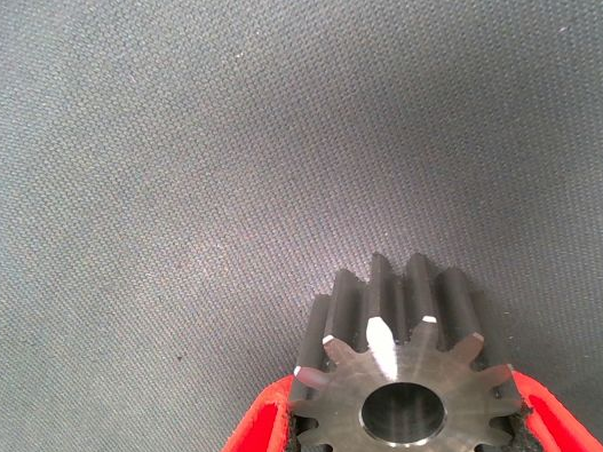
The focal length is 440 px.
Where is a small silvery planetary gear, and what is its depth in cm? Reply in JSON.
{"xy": [403, 409], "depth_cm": 8.7}
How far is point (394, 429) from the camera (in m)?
0.084
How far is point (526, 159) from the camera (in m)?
0.082
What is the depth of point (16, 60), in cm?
7.8
